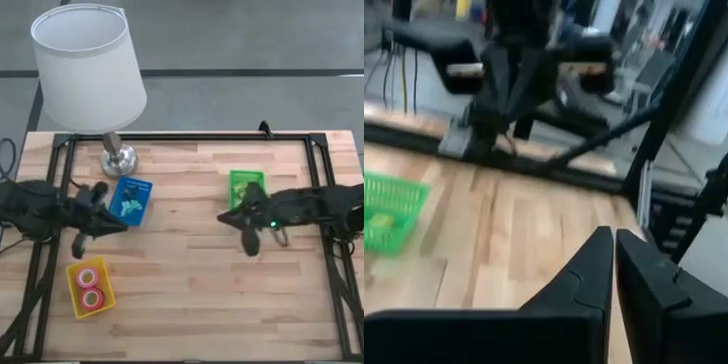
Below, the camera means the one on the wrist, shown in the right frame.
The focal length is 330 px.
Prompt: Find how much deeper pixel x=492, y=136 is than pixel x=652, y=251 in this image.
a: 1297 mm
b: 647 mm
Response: b

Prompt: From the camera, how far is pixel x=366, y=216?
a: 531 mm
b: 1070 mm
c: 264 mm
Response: a

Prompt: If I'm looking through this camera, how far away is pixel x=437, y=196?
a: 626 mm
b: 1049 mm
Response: a

